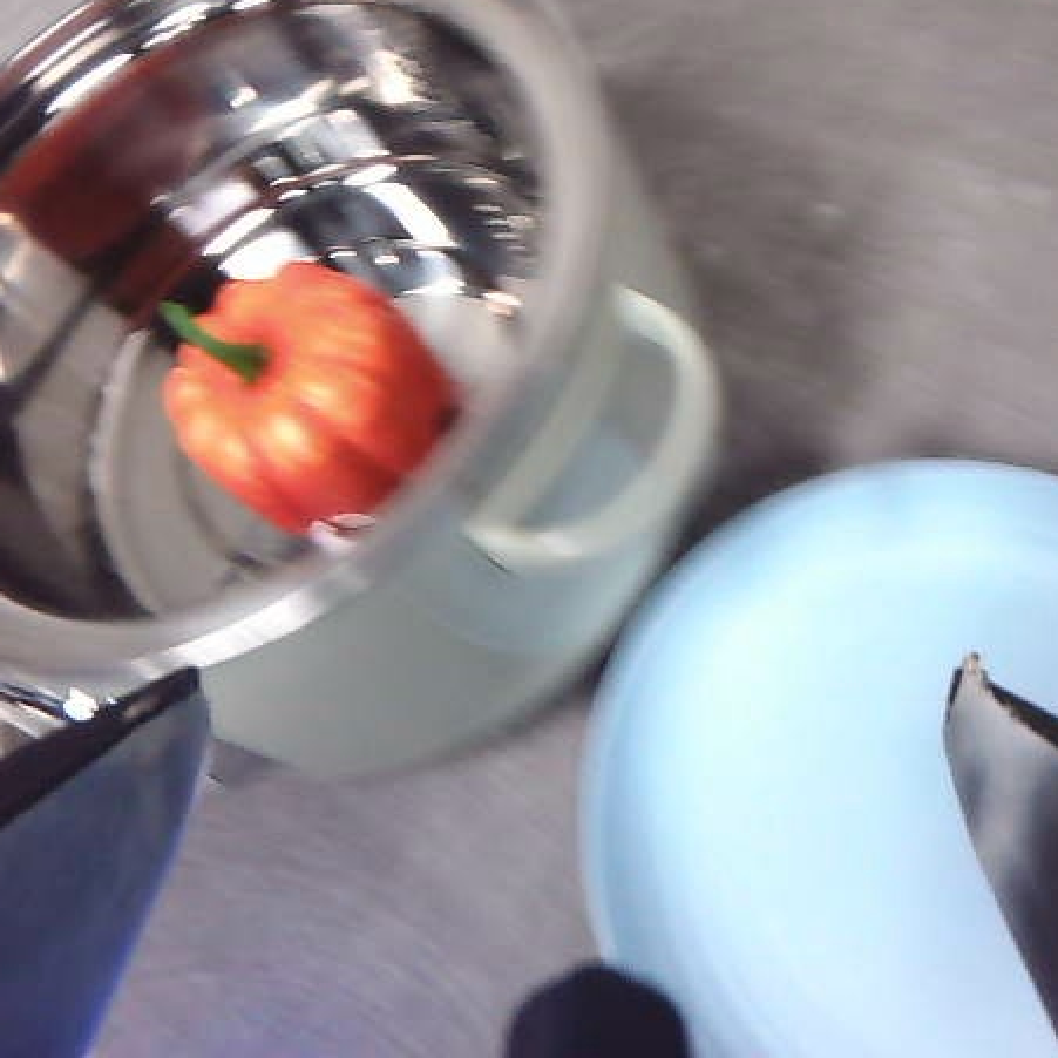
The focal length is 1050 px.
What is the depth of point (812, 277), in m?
0.378
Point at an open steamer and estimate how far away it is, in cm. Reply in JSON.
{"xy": [428, 613], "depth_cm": 25.2}
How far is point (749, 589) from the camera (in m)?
0.329
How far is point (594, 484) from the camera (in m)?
0.251
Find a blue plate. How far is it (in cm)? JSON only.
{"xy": [869, 730], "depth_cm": 31.0}
